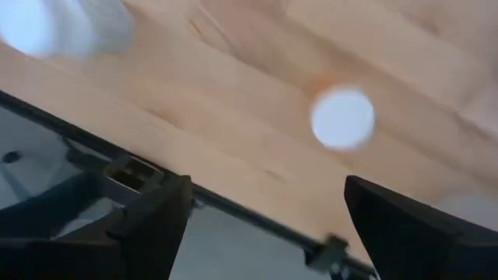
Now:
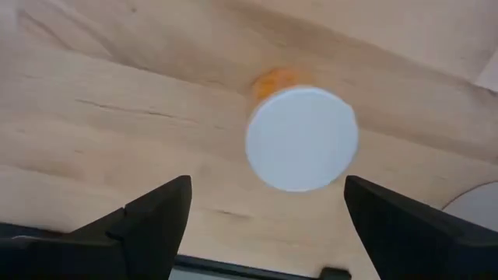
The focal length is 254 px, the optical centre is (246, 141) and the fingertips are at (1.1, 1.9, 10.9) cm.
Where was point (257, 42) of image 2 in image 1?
[320, 59]
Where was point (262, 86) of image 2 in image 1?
[317, 86]
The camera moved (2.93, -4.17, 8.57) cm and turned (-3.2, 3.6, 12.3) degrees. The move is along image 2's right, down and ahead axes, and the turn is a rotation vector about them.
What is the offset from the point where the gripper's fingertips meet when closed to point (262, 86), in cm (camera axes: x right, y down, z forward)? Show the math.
In image 1: (317, 86)
Lens distortion: small
Corrected for the turn = (317, 86) rotated by (3.2, -3.6, -12.3) degrees = (286, 60)
Parallax in y = 60 - 86 = -26 px
Pixels from centre = 60 - 141 = -81 px
Depth = (focal length * move down - pixels from centre * move ahead) / parallax = (254 * (-4.17) - (-81) * 8.57) / (-26) = (-1059.18 - (-694.17)) / (-26) = -365.01 / (-26) = 14.0 cm
Right of the camera = (x - centre x) * depth / focal length = (262 - 246) * 14.0 / 254 = 0.9 cm
Down from the camera = (y - centre y) * depth / focal length = (86 - 141) * 14.0 / 254 = -3.0 cm
From the fingertips = (right, down, depth) - fingertips = (0.9, -3.0, 14.0) - (1.1, 1.9, 10.9) = (-0.2, -4.9, 3.1) cm
Between the fingers? no
